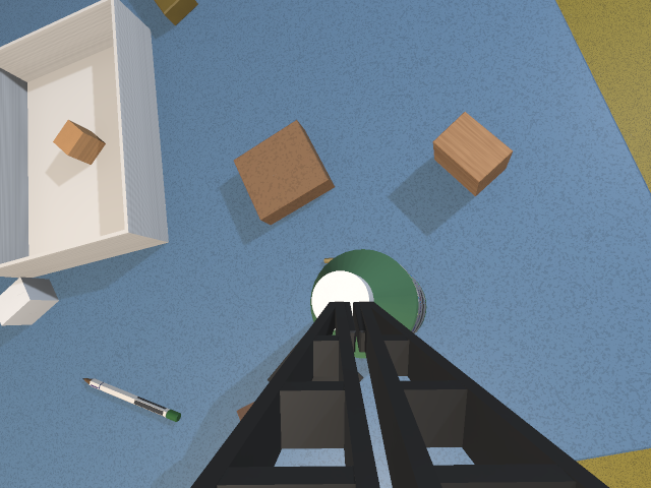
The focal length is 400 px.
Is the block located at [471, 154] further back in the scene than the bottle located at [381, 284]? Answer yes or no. Yes.
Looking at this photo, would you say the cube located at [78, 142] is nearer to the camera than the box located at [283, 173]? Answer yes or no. No.
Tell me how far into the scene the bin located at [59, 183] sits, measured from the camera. ~0.508 m.
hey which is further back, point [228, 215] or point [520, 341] Point [228, 215].
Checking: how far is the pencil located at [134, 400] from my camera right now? ~0.419 m.
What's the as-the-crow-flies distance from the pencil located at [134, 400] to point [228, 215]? ~0.218 m.
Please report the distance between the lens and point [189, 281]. ~0.433 m.
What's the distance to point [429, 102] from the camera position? ~0.387 m.
